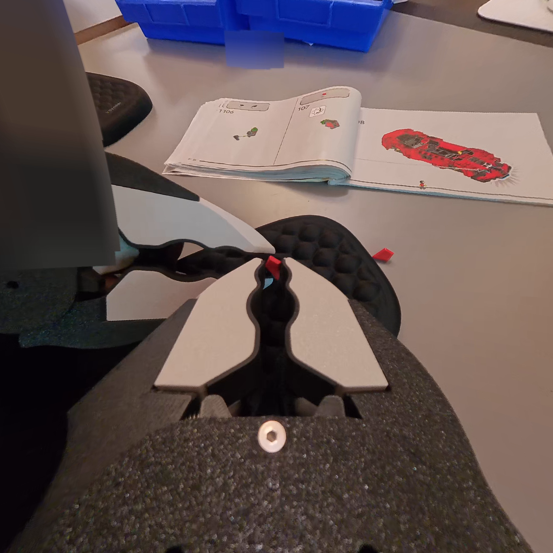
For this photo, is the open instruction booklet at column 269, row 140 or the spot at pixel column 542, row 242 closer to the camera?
The spot at pixel column 542, row 242.
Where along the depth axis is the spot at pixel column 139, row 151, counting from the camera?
10.7 inches.
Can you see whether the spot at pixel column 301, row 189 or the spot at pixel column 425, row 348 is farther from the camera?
The spot at pixel column 301, row 189.
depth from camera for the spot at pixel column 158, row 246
4.6 inches.
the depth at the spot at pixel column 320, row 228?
7.0 inches.
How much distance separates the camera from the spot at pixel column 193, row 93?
12.6 inches.
